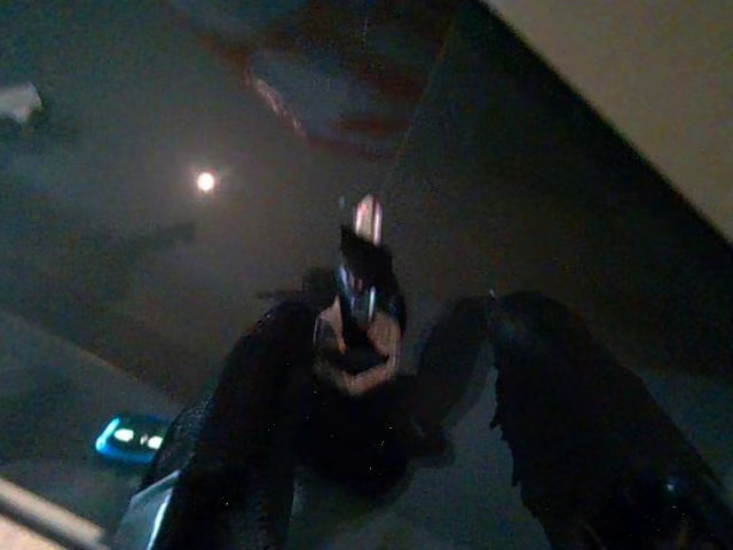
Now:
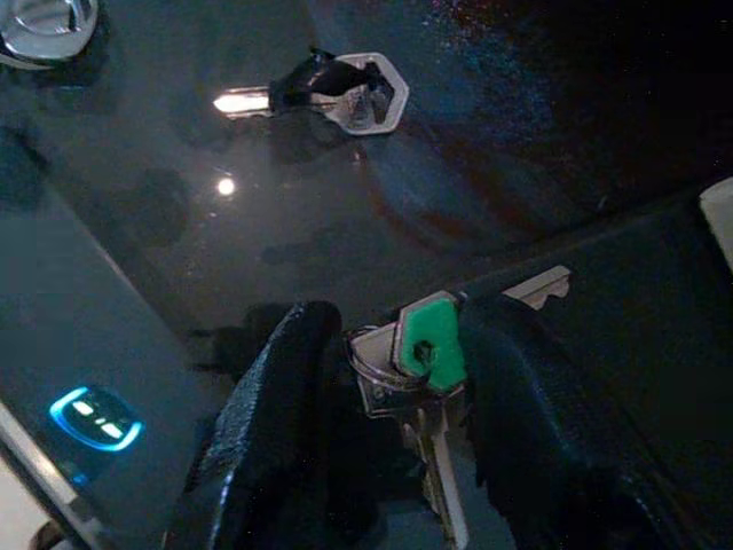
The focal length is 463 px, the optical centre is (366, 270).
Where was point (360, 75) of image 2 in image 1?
moved
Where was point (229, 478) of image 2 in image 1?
on the gripper
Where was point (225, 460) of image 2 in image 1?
on the gripper
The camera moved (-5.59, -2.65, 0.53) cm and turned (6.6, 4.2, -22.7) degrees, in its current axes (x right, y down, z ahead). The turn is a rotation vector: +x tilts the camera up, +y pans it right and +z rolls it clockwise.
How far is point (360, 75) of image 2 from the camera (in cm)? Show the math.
In image 1: it moved, so can't triangulate
Depth ≈ 10.9 cm
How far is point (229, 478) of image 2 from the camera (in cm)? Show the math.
In image 1: it moves with the camera, so can't triangulate
Depth ≈ 5.8 cm
